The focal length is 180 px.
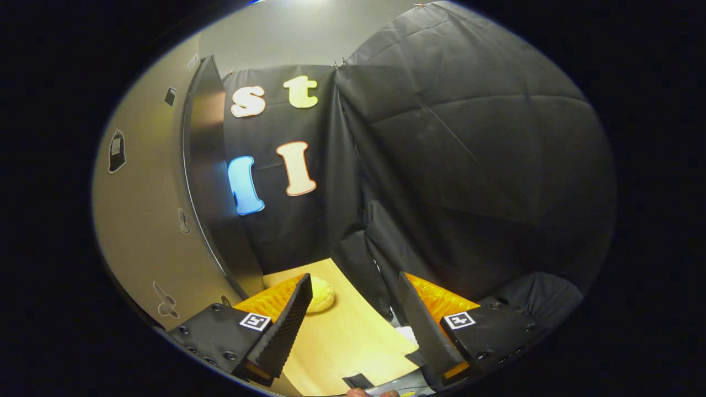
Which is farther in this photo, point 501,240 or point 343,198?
point 343,198

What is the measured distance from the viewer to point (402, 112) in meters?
0.51

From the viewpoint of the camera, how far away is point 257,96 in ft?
2.11

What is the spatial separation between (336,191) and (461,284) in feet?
2.69

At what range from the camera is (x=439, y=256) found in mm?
660

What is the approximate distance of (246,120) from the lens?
64.1 cm

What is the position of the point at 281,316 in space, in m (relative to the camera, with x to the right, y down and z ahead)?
(-0.040, 0.073, 0.074)

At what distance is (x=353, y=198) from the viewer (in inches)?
37.20

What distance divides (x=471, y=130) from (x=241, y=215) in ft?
2.96

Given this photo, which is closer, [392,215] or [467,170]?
[467,170]

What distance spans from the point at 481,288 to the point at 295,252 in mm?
919

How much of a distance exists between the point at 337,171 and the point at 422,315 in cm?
89.5

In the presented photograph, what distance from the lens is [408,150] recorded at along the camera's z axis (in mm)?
568

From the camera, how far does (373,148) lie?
76.5 centimetres

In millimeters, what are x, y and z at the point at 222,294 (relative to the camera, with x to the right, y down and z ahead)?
(-262, 208, 232)

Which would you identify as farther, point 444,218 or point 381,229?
point 381,229

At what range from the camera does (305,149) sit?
2.775 feet
